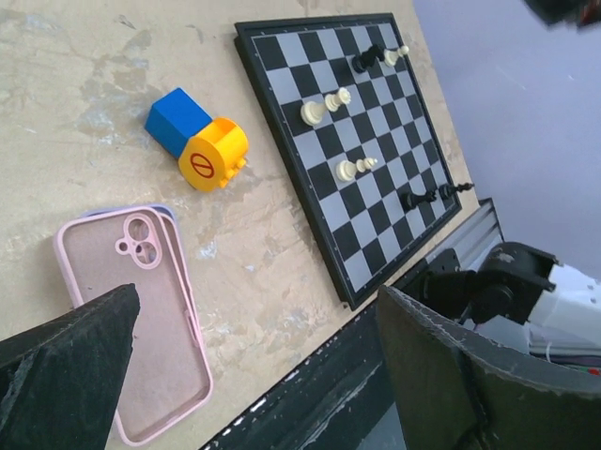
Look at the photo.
The left/right gap between the gripper fingers and the pink case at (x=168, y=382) measures 7 cm to the left.
Counting only the direction the gripper points, the pink case is ahead of the jaw tips by 3 cm.
